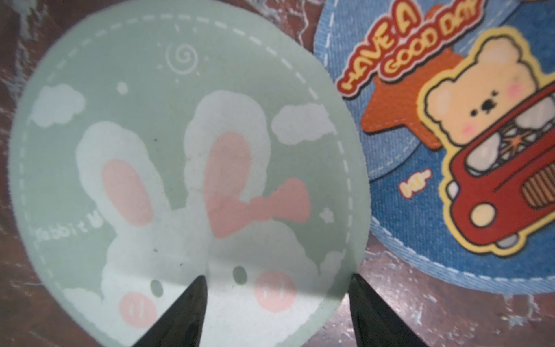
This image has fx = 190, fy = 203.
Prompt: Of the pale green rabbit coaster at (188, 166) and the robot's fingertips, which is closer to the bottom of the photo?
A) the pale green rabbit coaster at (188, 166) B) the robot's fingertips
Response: B

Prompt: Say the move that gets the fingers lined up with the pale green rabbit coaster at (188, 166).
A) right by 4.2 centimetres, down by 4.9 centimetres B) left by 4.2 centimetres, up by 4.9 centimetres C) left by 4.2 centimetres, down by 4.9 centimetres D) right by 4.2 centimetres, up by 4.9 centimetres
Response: B

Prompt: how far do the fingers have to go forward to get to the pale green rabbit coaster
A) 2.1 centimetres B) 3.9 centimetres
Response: A

